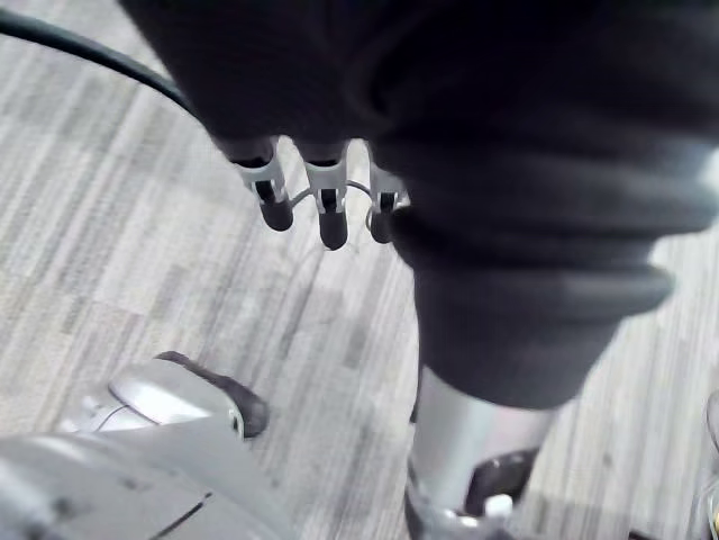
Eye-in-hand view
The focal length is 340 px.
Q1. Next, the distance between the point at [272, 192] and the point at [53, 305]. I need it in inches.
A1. 19.1

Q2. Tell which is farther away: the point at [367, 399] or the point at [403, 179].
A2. point at [367, 399]

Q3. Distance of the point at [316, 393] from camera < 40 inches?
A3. yes

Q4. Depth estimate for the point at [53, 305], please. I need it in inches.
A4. 18.2

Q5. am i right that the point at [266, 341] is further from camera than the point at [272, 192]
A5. yes

